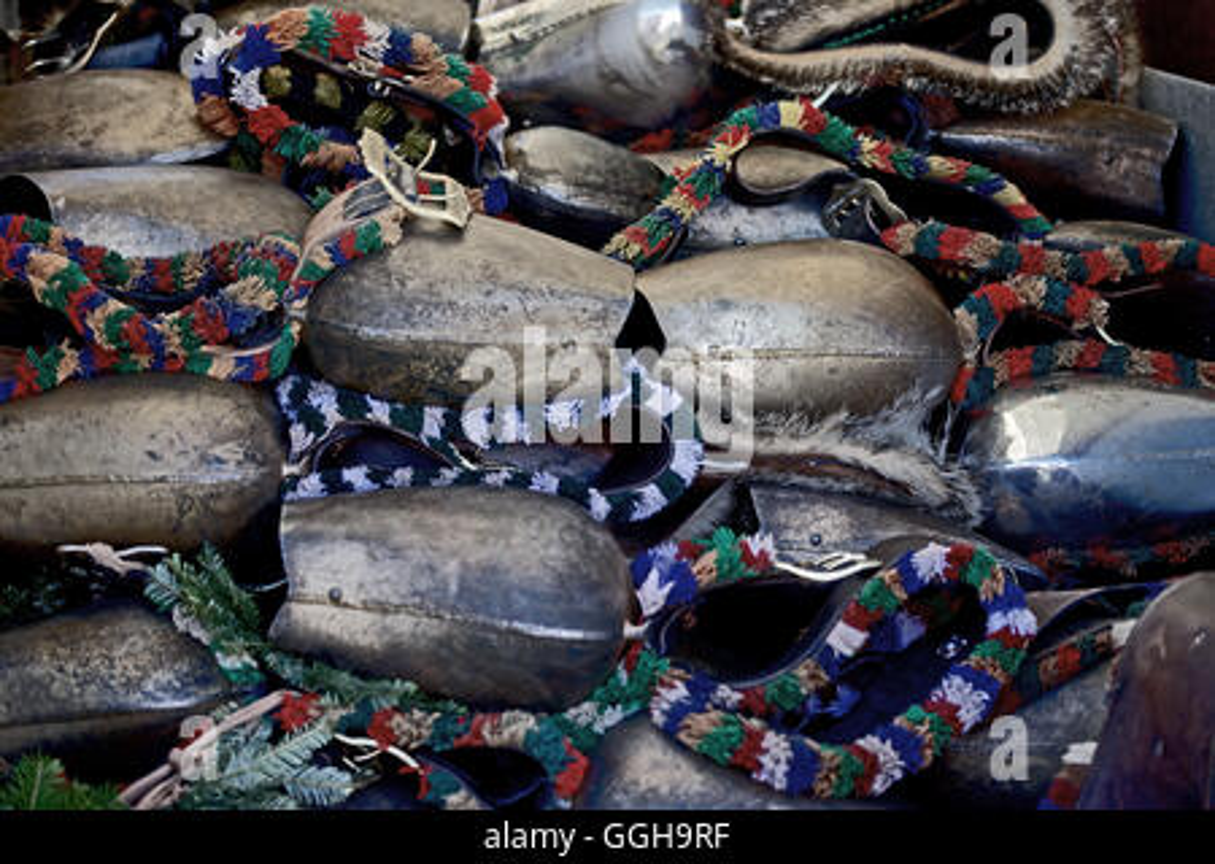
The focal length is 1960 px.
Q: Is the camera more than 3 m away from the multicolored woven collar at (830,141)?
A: no
